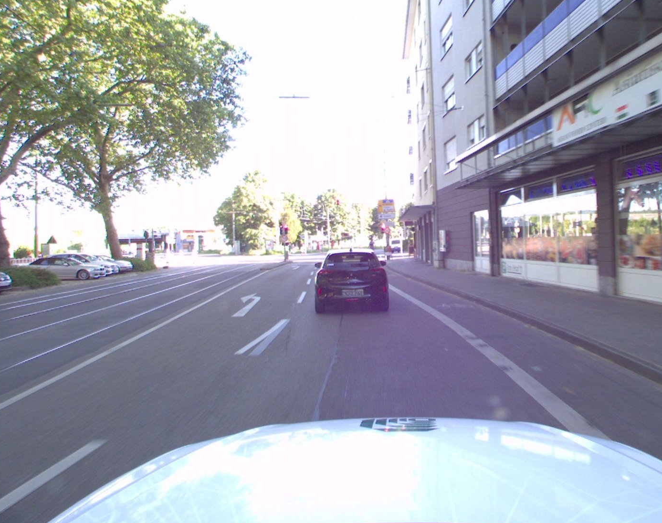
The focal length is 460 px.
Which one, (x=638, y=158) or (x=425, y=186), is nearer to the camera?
(x=638, y=158)

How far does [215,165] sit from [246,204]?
136 feet

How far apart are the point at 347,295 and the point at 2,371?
5671 mm

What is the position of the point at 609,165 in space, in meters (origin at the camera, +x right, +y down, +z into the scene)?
(6.14, -2.06, 9.34)

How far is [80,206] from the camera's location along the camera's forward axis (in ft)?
118

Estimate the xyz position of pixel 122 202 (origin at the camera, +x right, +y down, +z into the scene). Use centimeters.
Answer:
(-1681, -496, 4082)

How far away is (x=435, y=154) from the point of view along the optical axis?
2352 centimetres

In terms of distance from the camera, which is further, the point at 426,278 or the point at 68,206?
the point at 68,206

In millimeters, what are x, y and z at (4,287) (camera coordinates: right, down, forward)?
(-13182, 1002, 21157)

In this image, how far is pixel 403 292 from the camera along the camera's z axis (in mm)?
14614

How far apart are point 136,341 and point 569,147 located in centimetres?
897

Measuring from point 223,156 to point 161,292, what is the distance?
71.4ft

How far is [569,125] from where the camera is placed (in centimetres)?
869

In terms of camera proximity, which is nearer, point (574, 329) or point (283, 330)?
point (574, 329)

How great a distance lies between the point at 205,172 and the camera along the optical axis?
36.3m

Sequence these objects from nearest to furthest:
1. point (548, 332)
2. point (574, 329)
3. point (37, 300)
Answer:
1. point (574, 329)
2. point (548, 332)
3. point (37, 300)

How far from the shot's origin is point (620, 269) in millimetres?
9300

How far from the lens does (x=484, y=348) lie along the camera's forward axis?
6427mm

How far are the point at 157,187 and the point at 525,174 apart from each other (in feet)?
129

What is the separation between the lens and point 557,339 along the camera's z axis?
22.5ft

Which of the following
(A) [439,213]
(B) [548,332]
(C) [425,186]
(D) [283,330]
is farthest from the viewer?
(C) [425,186]

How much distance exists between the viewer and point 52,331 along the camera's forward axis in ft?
32.1

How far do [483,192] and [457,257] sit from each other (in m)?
4.50
